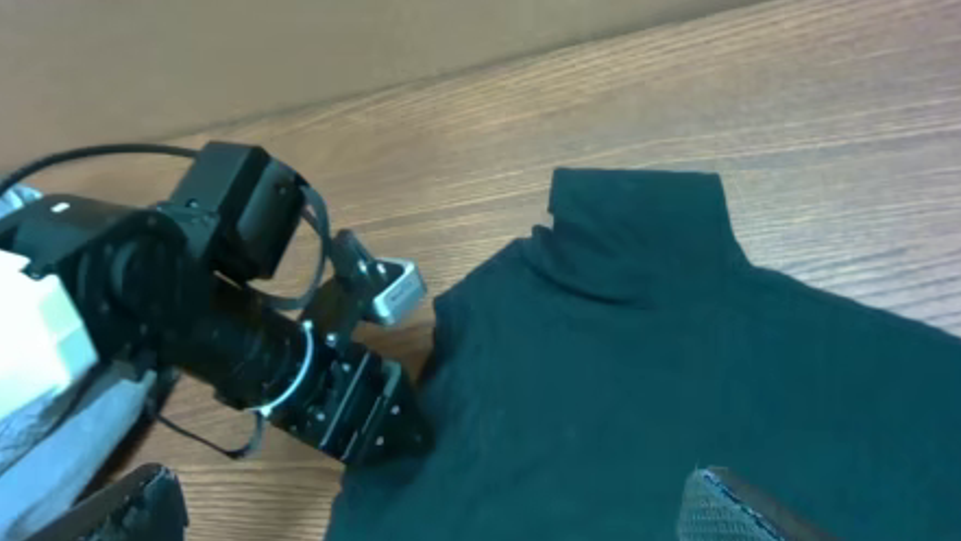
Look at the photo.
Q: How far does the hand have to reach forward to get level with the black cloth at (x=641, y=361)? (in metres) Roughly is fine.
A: The black cloth at (x=641, y=361) is 0.34 metres ahead.
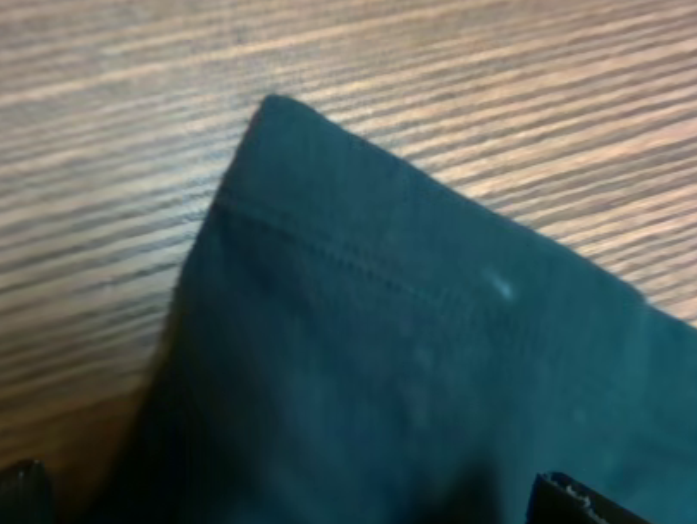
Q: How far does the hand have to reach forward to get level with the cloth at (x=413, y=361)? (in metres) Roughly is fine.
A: The cloth at (x=413, y=361) is 0.03 metres ahead.
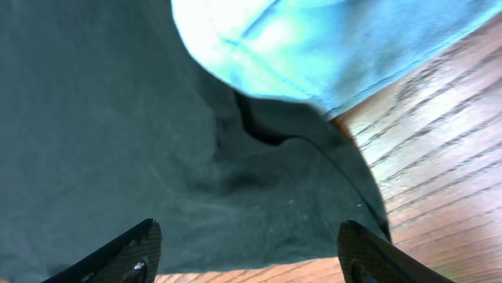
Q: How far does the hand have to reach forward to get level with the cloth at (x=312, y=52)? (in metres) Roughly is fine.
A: The cloth at (x=312, y=52) is 0.02 metres ahead.
